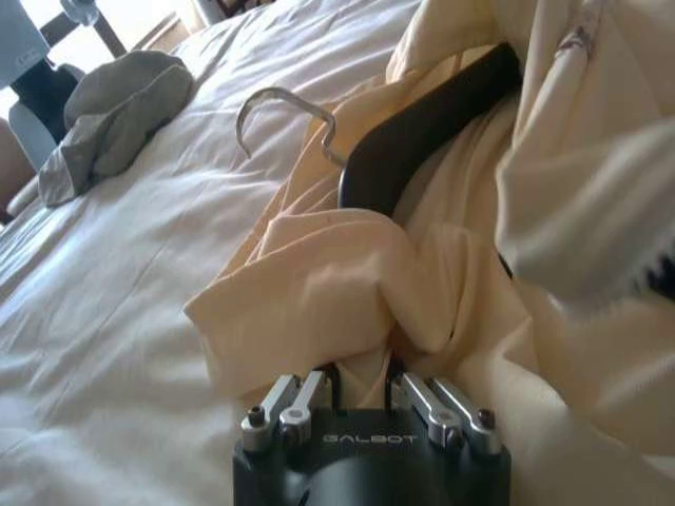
Which object, the cream fabric at (348, 286) or the spot at pixel (235, 387), has more distance to the camera?
Answer: Checking the cream fabric at (348, 286) against the spot at pixel (235, 387), the farther from the camera turns out to be the spot at pixel (235, 387).
What's the depth to the spot at pixel (110, 144)?
Answer: The spot at pixel (110, 144) has a depth from the camera of 748mm.
Say how far the cream fabric at (348, 286) is from the spot at pixel (110, 144).
Answer: distance from the cream fabric at (348, 286) to the spot at pixel (110, 144) is roughly 791mm
Which object has the greater depth, the spot at pixel (498, 341) or the spot at pixel (104, 467)?
Answer: Given the spot at pixel (498, 341) and the spot at pixel (104, 467), the farther one from the lens is the spot at pixel (104, 467).
Distance from camera: which is greater, the spot at pixel (254, 477) or the spot at pixel (637, 92)?
Answer: Out of the spot at pixel (254, 477) and the spot at pixel (637, 92), the one further from the camera is the spot at pixel (637, 92).
Work out how far the spot at pixel (254, 477) is from the spot at pixel (235, 387).
Answer: distance from the spot at pixel (254, 477) to the spot at pixel (235, 387) is roughly 110mm
Where along the depth axis is the spot at pixel (528, 426), counting from the camera?
Answer: The spot at pixel (528, 426) has a depth from the camera of 129mm.
